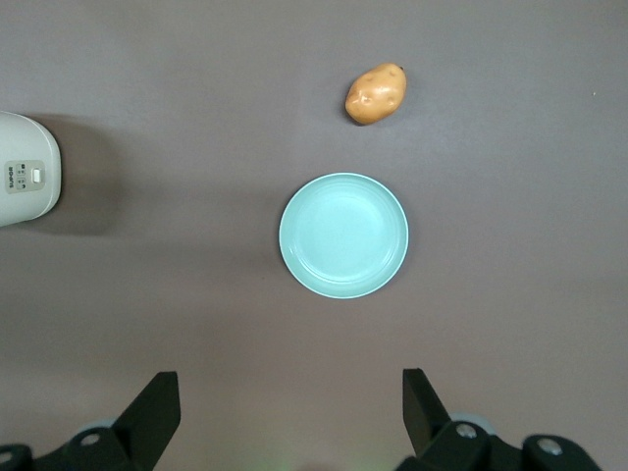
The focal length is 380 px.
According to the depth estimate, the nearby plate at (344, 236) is 592 millimeters from the camera.
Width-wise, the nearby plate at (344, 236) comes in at 199 millimeters.
